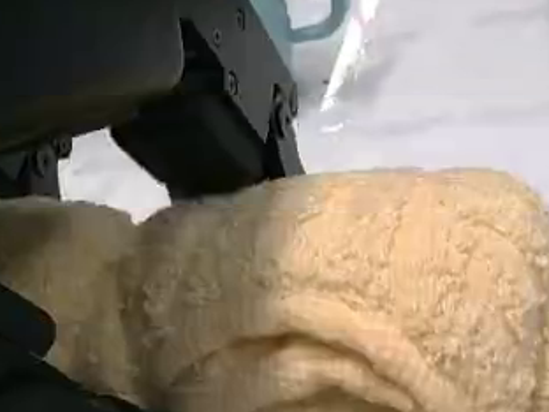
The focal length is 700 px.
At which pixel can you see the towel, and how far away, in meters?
[359, 344], 0.099 meters

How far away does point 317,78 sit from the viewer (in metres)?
0.327

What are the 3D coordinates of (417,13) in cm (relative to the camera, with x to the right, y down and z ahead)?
(6.9, -9.4, 36.0)

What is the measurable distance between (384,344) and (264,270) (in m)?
0.021

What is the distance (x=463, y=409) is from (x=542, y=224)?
1.25 inches

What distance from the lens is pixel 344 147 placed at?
0.267 m

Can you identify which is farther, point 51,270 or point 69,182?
point 69,182

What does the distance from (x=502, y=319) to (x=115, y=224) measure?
0.064 m

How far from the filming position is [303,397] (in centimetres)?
10.5

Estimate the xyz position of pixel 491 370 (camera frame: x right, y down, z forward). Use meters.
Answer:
(0.031, 0.024, 0.101)

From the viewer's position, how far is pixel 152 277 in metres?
0.112

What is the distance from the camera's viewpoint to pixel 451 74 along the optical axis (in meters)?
0.293

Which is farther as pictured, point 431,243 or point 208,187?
point 208,187

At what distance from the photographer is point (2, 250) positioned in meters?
0.113

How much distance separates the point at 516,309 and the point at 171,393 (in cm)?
5.4

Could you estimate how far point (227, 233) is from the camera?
0.367ft

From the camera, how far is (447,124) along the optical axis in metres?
0.261
